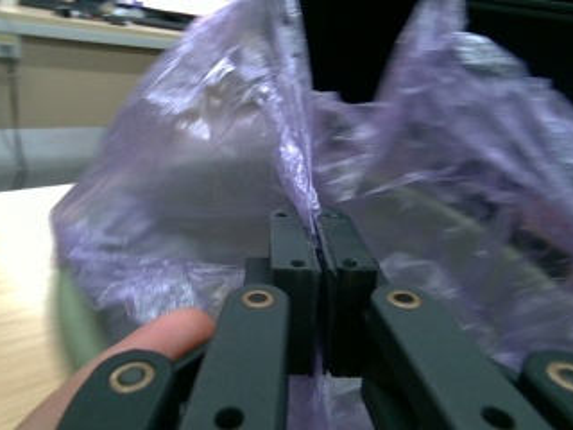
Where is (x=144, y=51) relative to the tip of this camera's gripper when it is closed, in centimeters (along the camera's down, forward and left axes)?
(-71.0, 152.4, 61.7)

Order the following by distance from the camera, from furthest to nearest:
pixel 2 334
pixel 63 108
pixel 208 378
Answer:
pixel 63 108, pixel 2 334, pixel 208 378

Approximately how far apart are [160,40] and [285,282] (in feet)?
6.039

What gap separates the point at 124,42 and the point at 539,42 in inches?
56.76

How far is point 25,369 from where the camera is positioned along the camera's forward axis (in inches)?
11.65

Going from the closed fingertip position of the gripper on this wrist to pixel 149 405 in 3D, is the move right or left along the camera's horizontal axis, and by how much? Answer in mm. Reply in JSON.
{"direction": "left", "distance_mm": 23}

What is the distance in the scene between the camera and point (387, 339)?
66 mm

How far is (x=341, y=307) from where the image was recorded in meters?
0.081

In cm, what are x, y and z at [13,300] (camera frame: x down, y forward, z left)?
(8.0, 35.1, 25.6)

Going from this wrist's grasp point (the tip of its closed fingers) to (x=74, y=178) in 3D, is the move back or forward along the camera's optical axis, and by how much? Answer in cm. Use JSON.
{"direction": "forward", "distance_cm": 177.8}

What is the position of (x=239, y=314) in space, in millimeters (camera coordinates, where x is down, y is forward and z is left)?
(17, 66, 8)

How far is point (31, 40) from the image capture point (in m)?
1.342

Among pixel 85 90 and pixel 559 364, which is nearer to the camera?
pixel 559 364

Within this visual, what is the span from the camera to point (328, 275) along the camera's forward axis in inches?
3.26

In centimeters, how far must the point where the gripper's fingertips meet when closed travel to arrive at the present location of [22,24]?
164.5

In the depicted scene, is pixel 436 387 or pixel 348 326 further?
pixel 348 326

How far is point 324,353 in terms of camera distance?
0.282 feet

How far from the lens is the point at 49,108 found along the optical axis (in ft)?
4.865

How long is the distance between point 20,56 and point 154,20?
743 mm

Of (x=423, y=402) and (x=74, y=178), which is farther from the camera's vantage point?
(x=74, y=178)

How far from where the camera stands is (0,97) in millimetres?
1357

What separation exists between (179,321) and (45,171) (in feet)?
7.129

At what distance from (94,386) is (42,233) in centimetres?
47.1

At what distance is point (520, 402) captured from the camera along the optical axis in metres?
0.050

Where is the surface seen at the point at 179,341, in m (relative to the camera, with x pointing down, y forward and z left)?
(0.025, 0.075, 0.021)

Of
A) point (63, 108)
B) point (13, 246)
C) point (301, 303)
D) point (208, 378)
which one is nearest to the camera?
point (208, 378)

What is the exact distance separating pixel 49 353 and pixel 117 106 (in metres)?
1.575
